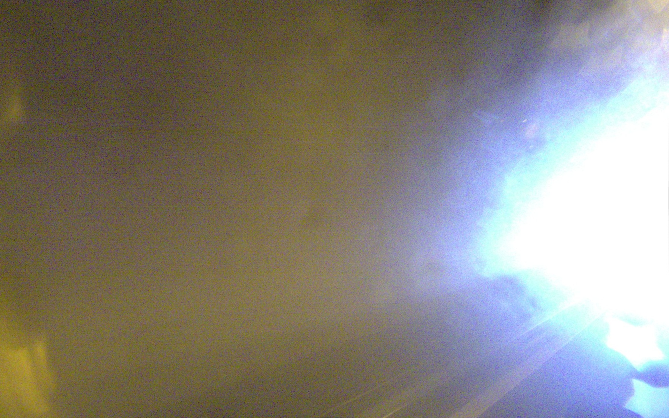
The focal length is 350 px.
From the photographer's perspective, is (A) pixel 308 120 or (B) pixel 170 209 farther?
(A) pixel 308 120

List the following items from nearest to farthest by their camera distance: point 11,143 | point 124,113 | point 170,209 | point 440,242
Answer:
point 11,143 < point 124,113 < point 170,209 < point 440,242

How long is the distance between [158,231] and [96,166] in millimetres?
627

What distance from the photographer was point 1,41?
2.20m

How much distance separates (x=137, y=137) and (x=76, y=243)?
860mm

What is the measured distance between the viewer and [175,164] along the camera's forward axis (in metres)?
2.88

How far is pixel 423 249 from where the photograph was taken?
16.5 feet

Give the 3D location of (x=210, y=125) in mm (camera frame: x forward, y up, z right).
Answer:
(3069, 681, -1062)

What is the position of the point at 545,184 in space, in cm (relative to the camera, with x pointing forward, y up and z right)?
(870, 49, 541)

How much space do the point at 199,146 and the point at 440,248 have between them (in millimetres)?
3819

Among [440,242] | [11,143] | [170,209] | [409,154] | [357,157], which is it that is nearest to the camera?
[11,143]

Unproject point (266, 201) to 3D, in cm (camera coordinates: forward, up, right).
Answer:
(344, 3, -63)

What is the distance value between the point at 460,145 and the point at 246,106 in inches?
154

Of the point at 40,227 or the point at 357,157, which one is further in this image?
the point at 357,157

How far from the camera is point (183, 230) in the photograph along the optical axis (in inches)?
114

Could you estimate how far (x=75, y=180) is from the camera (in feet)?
8.09

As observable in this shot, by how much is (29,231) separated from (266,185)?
184 cm

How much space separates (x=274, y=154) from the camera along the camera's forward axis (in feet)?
11.5

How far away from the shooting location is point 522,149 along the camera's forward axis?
7.54 metres

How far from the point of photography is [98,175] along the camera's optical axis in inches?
99.6

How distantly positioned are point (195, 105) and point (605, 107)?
1237 cm

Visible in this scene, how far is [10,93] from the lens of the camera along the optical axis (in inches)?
87.8
